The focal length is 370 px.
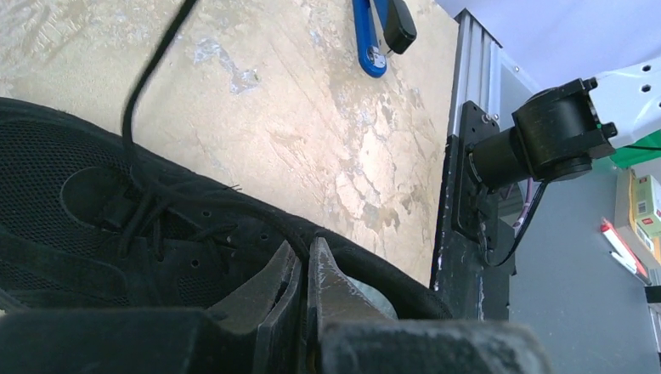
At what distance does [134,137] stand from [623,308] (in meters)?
0.72

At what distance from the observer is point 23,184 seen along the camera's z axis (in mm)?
149

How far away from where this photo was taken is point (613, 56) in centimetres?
59.5

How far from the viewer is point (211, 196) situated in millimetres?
178

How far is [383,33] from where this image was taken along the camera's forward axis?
386 mm

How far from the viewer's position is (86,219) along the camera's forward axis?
15.4 cm

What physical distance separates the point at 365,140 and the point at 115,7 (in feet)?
0.79

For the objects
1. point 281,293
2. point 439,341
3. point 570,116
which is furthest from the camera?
point 570,116

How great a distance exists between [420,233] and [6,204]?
325mm

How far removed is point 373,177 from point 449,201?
11.0 cm

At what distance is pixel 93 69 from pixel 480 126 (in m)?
0.44

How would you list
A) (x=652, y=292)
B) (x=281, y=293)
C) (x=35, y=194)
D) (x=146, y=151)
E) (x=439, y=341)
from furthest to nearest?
(x=652, y=292), (x=146, y=151), (x=35, y=194), (x=281, y=293), (x=439, y=341)

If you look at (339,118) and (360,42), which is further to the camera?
(360,42)

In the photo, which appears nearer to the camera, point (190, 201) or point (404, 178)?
point (190, 201)

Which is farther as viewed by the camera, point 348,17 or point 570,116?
point 348,17

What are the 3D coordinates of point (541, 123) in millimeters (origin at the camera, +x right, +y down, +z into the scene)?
(209, -63, 361)

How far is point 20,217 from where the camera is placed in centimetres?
14.5

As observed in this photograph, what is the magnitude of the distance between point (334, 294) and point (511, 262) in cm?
41.9

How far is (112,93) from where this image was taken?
0.24 metres

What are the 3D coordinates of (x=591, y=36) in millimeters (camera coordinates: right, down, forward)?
(414, -239, 575)

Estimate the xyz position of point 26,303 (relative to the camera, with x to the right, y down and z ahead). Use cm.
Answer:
(-12.5, 4.8, 14.7)

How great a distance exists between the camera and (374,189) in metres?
0.36

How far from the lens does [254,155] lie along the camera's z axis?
294mm
